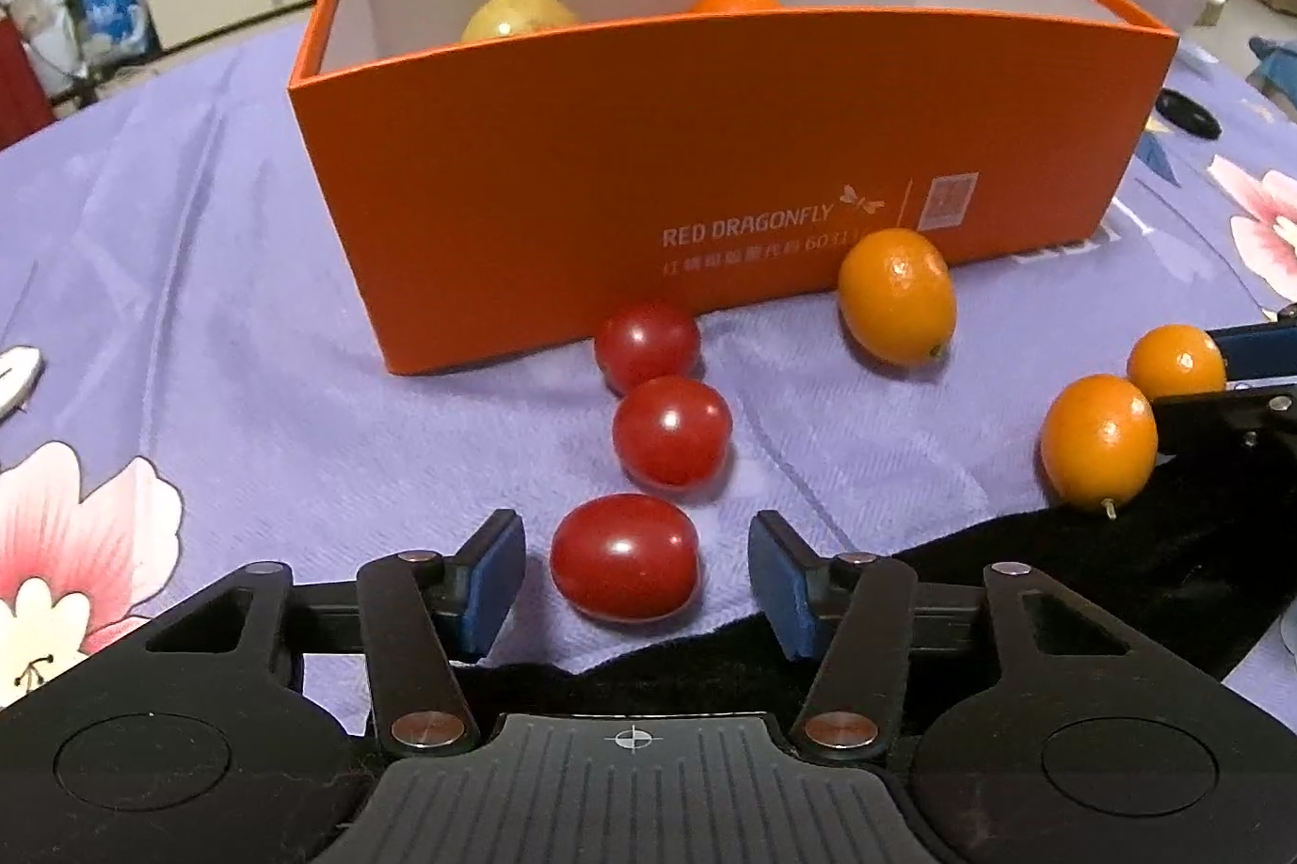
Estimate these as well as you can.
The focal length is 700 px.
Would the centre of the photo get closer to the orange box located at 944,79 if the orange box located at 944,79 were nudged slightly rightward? no
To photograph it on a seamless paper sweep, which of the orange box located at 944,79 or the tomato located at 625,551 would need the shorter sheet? the tomato
